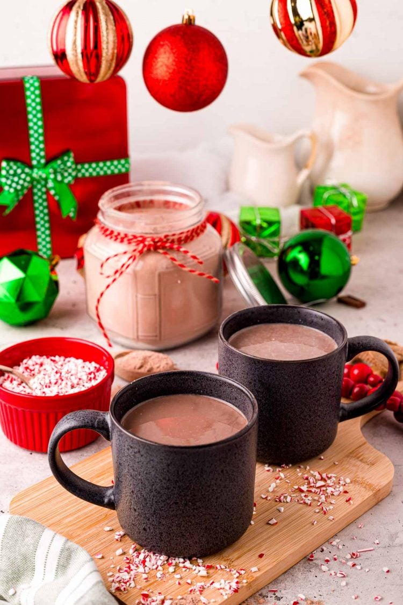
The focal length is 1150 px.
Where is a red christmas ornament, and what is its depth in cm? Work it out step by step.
Position in the image: (185, 66)
Opposite edges: (181, 111), (188, 14)
Apparent size = √((188 - 181)² + (111 - 14)²) = 97 px
Actual size ≈ 6.8 cm
Depth = focal length · actual size / apparent size = 1150 · 6.8 / 97 = 80.6 cm
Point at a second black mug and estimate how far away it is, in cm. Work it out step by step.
Position in the image: (171, 473)
Opposite edges: (57, 424), (251, 504)
Apparent size = √((251 - 57)² + (504 - 424)²) = 210 px
Actual size ≈ 12.4 cm
Depth = focal length · actual size / apparent size = 1150 · 12.4 / 210 = 67.9 cm
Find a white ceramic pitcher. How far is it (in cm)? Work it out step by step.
Position in the image: (268, 165)
Opposite edges: (229, 130), (300, 188)
Apparent size = √((300 - 229)² + (188 - 130)²) = 92 px
Actual size ≈ 9.6 cm
Depth = focal length · actual size / apparent size = 1150 · 9.6 / 92 = 120.0 cm
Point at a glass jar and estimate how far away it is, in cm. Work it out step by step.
Position in the image: (153, 273)
Opposite edges: (144, 182), (160, 349)
Apparent size = √((160 - 144)² + (349 - 182)²) = 168 px
Actual size ≈ 13.7 cm
Depth = focal length · actual size / apparent size = 1150 · 13.7 / 168 = 93.8 cm
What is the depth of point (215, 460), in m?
0.666
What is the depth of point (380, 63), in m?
1.270
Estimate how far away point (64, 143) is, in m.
1.064
